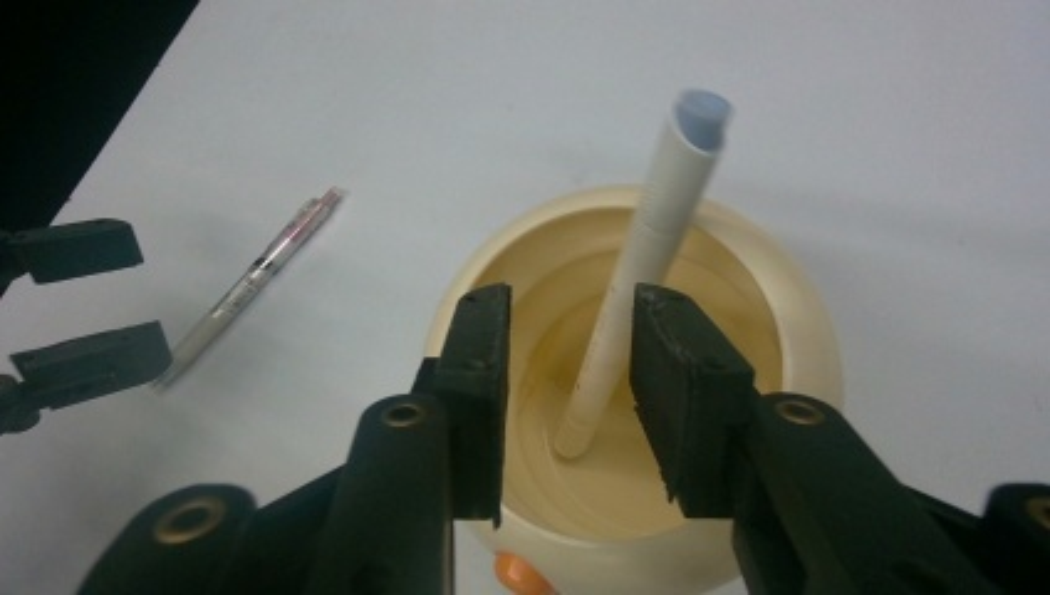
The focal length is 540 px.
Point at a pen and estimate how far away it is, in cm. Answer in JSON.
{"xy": [318, 207], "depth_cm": 29.9}
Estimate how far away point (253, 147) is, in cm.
34.9
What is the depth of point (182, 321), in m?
0.314
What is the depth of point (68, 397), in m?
0.189
